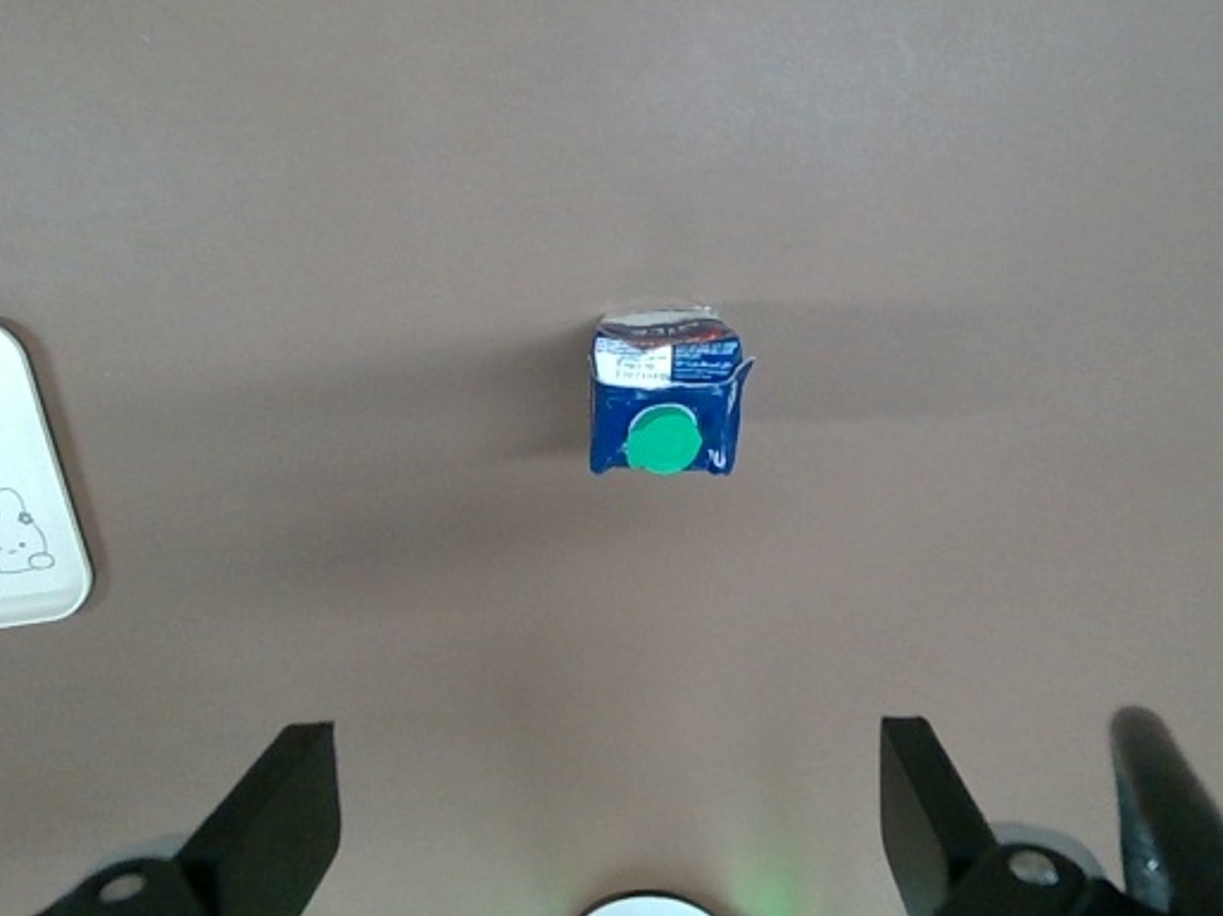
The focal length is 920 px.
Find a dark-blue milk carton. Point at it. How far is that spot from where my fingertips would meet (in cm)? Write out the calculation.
Where the fingertips would meet: at (609, 734), depth ≈ 16.4 cm
Dark-blue milk carton: at (667, 365), depth ≈ 41.7 cm
Ahead = object depth − fingertip depth = 41.7 − 16.4 = 25.3 cm
Right of the fingertips ≈ 1.0 cm
Down from the fingertips ≈ -7.5 cm
Distance = √(ahead² + right² + down²) = √(25.3² + 1.0² + (-7.5)²) = 26.4 cm
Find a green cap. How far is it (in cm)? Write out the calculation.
Position in the image: (660, 436)
Opposite edges: (626, 440), (700, 440)
Apparent span = 700 − 626 = 74 px
Physical span ≈ 3.4 cm
Distance from the camera = focal length × physical span ÷ apparent span = 920 × 3.4 ÷ 74 = 42.3 cm
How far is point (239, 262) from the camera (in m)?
0.610
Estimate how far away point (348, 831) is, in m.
0.707
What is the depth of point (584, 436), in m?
0.635
